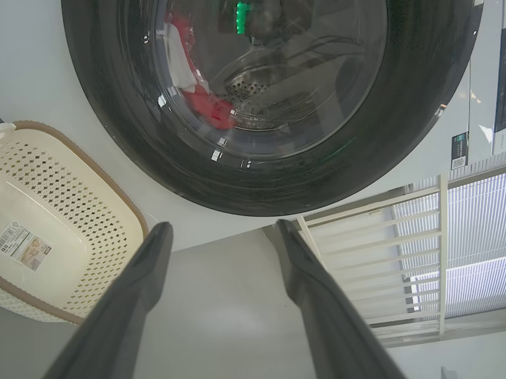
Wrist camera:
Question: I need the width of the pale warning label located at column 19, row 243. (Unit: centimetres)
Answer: about 4.6 cm

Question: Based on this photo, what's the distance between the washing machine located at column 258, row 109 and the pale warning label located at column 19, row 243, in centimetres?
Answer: about 44.7 cm

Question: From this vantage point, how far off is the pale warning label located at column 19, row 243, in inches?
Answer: about 16.1 in

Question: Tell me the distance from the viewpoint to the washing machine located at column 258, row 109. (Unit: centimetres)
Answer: about 41.9 cm

